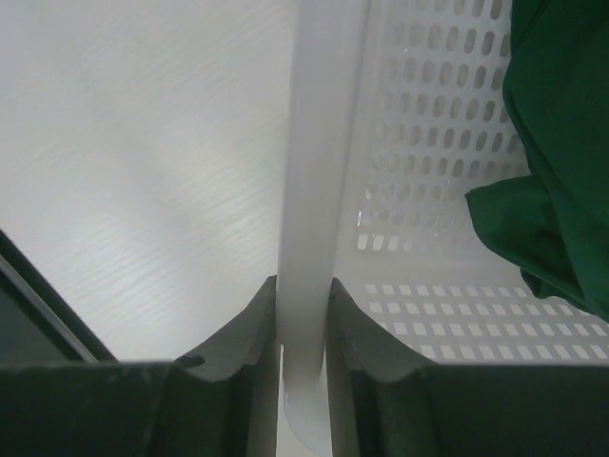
1. How far is pixel (x=422, y=131) from where the picture was taken? In cm, please. Tell me briefly.
In this image, the depth of pixel (x=422, y=131) is roughly 23.7 centimeters.
2. If you stretched a string from pixel (x=446, y=133) straight to pixel (x=482, y=301), how long would it be? In cm, please. Tell me briefly.
Straight-line distance, pixel (x=446, y=133) to pixel (x=482, y=301): 11.8 centimeters.
3. From where this photo was taken, how far away is pixel (x=231, y=144)? In cm, please. Tell me briefly.
Pixel (x=231, y=144) has a depth from the camera of 24.8 centimeters.
4. Distance of pixel (x=54, y=346) from the lens? In cm, please. Tell me briefly.
Along the camera's viewing axis, pixel (x=54, y=346) is 32.7 centimeters out.
5. Distance from pixel (x=367, y=210) to pixel (x=386, y=291)? In cm, please. Tell me briefly.
The estimated distance from pixel (x=367, y=210) to pixel (x=386, y=291) is 5.9 centimeters.
6. distance from camera to pixel (x=482, y=301)? In cm, please. Tell me briefly.
The depth of pixel (x=482, y=301) is 25.7 centimeters.
7. Find the distance between pixel (x=231, y=144) and pixel (x=54, y=346). In cm, please. Tell me briefly.
The segment joining pixel (x=231, y=144) and pixel (x=54, y=346) has a length of 24.9 centimeters.
8. Where along the depth axis is pixel (x=386, y=291), counting from the camera? In cm, please. Tell me briefly.
Seen from the camera, pixel (x=386, y=291) lies at a depth of 26.3 centimeters.
